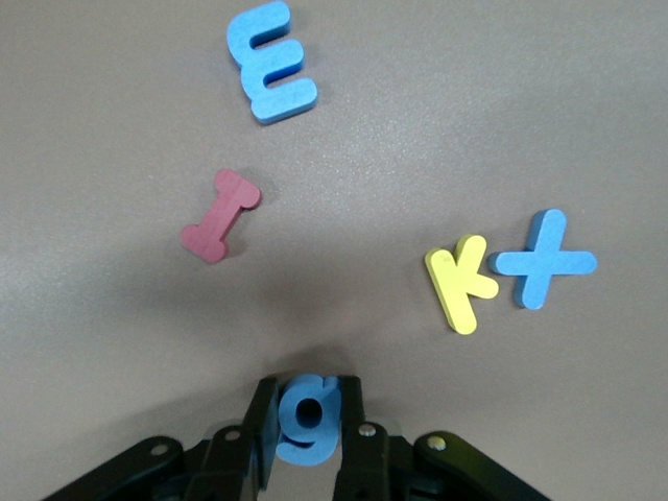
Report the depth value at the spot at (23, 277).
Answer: 14.7 cm
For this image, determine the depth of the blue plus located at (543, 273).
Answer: 14.7 cm
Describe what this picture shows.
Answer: A black gripper holds a blue letter g above a grey surface where a blue letter m or E shape, a pink letter I, a yellow letter K and a blue plus-shaped piece are scattered.
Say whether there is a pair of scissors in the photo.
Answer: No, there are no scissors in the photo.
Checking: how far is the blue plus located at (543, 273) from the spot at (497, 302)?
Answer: 1.9 cm
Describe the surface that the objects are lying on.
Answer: The objects are on a plain, smooth grey surface with a slight sheen.
